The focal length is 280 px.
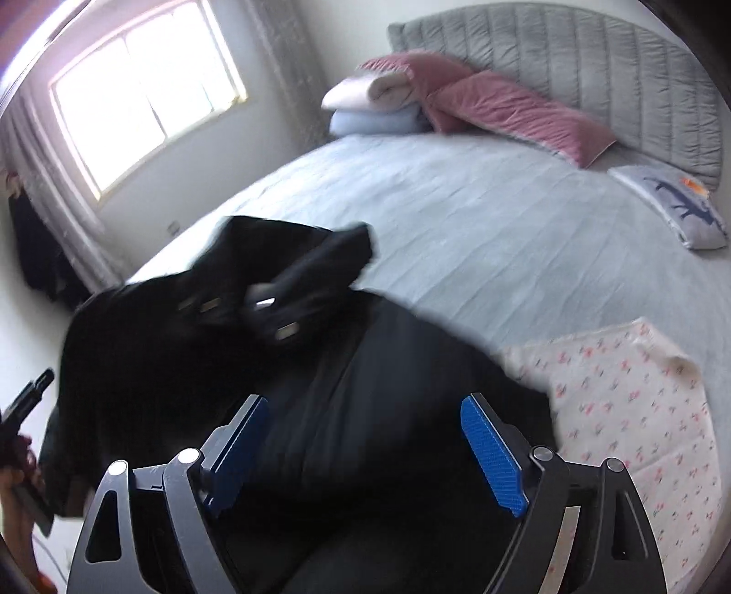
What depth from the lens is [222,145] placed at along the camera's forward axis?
1.555 metres

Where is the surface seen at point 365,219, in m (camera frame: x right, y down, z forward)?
(-0.003, -0.211, 0.579)

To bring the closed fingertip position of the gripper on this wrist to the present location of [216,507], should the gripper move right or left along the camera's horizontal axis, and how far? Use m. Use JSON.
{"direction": "left", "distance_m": 0.042}

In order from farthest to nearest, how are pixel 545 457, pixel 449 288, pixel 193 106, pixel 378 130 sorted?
pixel 193 106 → pixel 378 130 → pixel 449 288 → pixel 545 457

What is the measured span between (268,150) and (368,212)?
1.724 m

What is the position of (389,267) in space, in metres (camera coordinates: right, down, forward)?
(0.038, -0.081, 0.451)

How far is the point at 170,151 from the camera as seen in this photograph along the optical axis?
1344mm

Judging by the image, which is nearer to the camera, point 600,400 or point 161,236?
point 600,400

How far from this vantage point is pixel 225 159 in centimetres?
162.4

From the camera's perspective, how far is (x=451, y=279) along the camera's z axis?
0.395 meters

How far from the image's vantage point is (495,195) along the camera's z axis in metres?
0.519

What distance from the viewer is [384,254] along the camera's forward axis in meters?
0.477

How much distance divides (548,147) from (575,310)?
2.172 feet

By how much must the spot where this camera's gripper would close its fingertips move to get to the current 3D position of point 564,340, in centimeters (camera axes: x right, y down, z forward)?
(23.8, -0.9, 15.0)

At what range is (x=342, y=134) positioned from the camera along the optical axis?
122.3cm

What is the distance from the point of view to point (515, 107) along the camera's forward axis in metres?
0.650

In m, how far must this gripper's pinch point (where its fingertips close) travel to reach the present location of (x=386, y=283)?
0.314

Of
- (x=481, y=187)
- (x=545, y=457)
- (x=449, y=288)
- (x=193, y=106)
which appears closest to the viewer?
(x=545, y=457)

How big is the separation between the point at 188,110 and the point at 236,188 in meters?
0.792

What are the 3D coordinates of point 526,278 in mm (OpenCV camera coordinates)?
(229, -56, 356)

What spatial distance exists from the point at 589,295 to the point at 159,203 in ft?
7.417

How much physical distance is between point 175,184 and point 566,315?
2.209 meters

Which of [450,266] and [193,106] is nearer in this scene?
[450,266]

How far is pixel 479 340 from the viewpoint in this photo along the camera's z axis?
0.317 m

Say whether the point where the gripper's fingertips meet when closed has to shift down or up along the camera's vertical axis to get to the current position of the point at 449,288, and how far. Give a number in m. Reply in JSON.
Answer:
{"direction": "up", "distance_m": 0.078}

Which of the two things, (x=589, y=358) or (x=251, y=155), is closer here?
(x=589, y=358)

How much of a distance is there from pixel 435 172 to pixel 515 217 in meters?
0.303
